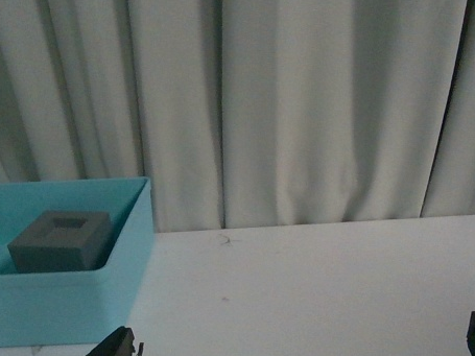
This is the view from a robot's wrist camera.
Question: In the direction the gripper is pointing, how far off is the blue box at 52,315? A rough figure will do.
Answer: Still 26 cm.

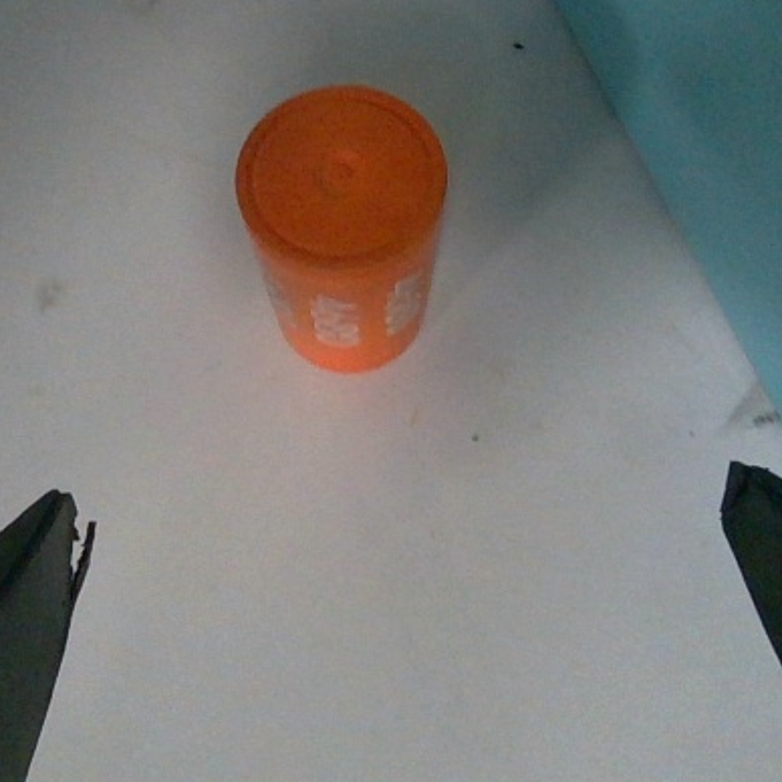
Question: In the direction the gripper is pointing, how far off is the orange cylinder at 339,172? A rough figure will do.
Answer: Still 9 cm.

